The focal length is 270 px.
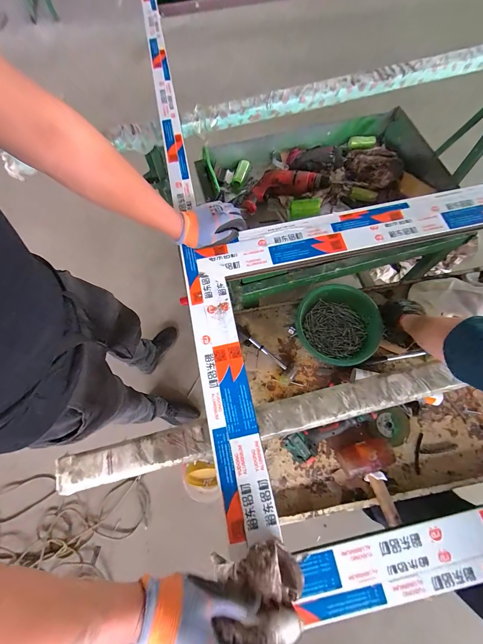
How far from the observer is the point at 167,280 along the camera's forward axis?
151.9cm

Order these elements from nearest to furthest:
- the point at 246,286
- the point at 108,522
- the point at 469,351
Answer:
the point at 469,351 → the point at 246,286 → the point at 108,522

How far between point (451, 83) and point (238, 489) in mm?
1504

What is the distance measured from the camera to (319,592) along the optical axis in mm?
362

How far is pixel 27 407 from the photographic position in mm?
400

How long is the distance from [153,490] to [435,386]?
1.184m

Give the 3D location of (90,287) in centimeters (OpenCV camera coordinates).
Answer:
(-35.4, -8.0, 62.9)

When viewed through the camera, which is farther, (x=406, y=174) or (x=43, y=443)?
(x=406, y=174)

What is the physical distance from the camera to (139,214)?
445 millimetres

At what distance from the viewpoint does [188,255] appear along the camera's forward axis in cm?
55.2

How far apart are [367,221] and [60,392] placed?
0.667 meters

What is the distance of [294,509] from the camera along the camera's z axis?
63.3cm

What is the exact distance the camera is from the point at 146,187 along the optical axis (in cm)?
44.4

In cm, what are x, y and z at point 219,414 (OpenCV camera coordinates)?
(-3.7, 15.3, 44.5)

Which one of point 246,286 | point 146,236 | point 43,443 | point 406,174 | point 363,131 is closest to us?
point 43,443

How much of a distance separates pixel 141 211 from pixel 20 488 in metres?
1.514

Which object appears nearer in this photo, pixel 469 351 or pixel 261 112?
pixel 469 351

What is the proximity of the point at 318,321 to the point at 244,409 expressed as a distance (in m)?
0.443

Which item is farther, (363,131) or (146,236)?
(146,236)

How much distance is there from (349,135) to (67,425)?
1.197 meters

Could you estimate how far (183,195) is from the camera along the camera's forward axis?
2.000ft

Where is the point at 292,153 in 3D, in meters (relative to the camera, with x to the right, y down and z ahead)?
(0.175, -0.577, 0.919)

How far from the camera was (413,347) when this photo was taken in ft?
2.527
